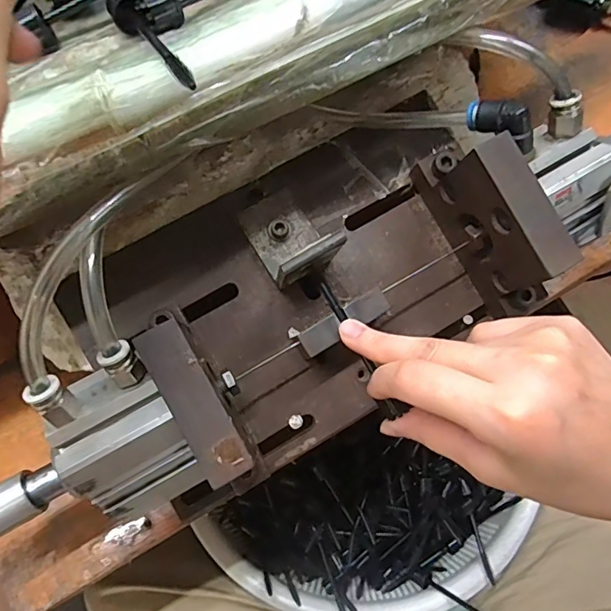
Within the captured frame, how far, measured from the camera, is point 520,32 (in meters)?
0.41

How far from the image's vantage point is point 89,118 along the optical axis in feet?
0.65

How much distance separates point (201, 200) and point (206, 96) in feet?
0.32

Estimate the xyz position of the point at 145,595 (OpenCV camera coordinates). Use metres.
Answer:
(-0.134, 0.244, 0.416)

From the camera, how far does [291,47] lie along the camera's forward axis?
0.21 m

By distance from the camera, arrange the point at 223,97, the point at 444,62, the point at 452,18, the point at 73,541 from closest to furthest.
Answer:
the point at 223,97
the point at 452,18
the point at 73,541
the point at 444,62

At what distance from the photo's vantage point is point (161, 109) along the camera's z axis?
20.7 centimetres

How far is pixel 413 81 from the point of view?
327 mm

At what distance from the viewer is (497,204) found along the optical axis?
9.27 inches

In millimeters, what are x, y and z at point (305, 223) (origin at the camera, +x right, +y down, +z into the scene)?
(0, -46, 285)

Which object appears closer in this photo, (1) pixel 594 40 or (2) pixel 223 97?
(2) pixel 223 97

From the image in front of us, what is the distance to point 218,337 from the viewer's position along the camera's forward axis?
0.913 feet

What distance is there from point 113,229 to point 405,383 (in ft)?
0.63

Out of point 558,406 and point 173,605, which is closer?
point 558,406

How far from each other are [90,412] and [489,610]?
360 millimetres

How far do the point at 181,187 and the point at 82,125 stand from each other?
10.4 centimetres

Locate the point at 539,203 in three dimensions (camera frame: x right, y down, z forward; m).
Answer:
(0.109, -0.047, 0.233)

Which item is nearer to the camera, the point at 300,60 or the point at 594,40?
the point at 300,60

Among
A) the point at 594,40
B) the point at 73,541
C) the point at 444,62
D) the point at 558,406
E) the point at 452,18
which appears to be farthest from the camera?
the point at 594,40

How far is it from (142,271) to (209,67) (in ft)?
0.39

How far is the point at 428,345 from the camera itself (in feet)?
0.71

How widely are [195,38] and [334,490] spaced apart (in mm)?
358

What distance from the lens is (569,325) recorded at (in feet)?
0.66
